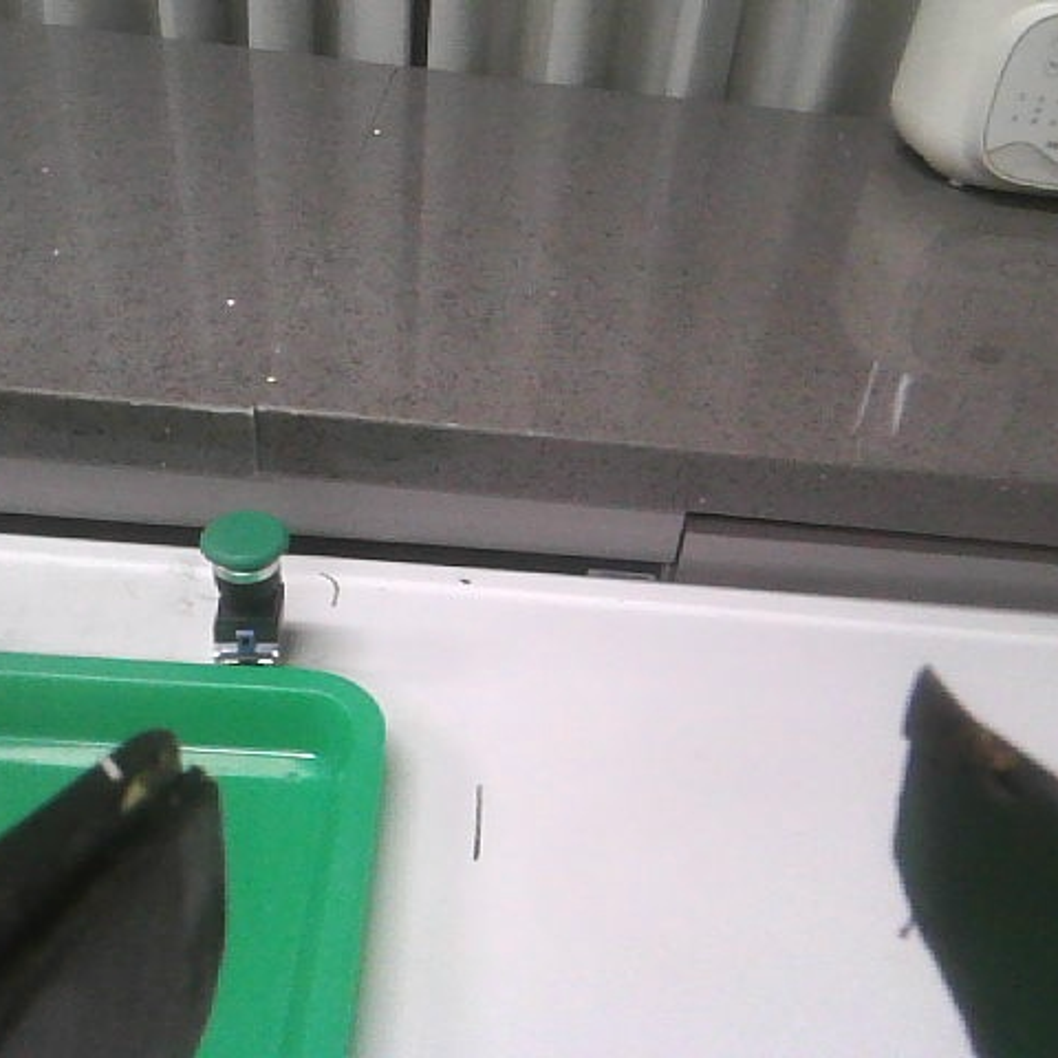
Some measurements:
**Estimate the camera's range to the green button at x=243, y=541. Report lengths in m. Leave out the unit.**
0.484

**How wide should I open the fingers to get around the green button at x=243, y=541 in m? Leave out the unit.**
0.037

